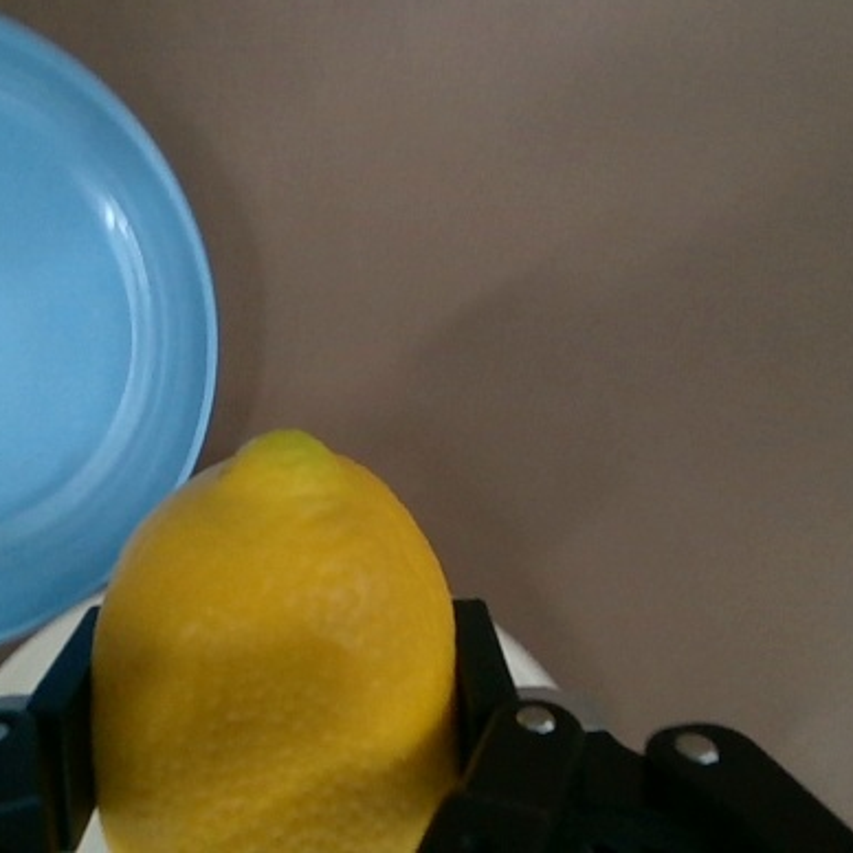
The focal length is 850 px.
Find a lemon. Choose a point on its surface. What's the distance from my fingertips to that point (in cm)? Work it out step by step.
Where the fingertips would meet: at (285, 638), depth ~ 16.4 cm
Lemon: at (275, 643), depth ~ 11.7 cm
Forward = object depth - fingertip depth = 11.7 - 16.4 = -4.7 cm
Right of the fingertips ~ 0.2 cm
Down from the fingertips ~ -1.6 cm
Distance = sqrt(forward**2 + right**2 + down**2) = sqrt((-4.7)**2 + 0.2**2 + (-1.6)**2) = 5.0 cm
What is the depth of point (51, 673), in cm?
13.1
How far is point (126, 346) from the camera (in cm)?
26.0
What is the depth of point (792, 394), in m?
0.288
